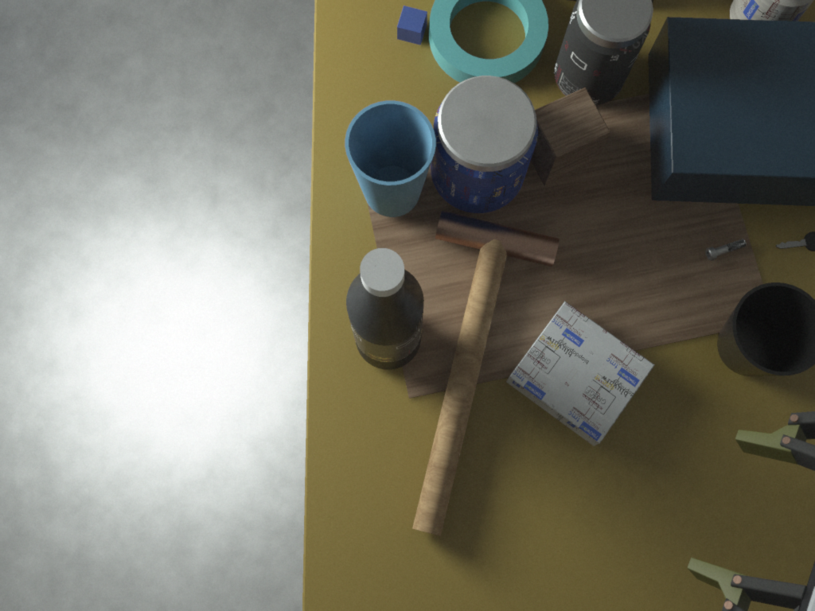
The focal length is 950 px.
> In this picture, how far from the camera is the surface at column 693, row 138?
The surface at column 693, row 138 is at a depth of 83.6 cm.
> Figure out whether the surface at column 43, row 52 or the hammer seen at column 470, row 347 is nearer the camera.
Comparing how far the hammer seen at column 470, row 347 and the surface at column 43, row 52 are from the camera, the nearer is the hammer seen at column 470, row 347.
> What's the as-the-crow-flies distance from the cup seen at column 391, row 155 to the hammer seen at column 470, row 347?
distance from the cup seen at column 391, row 155 to the hammer seen at column 470, row 347 is roughly 19.4 cm
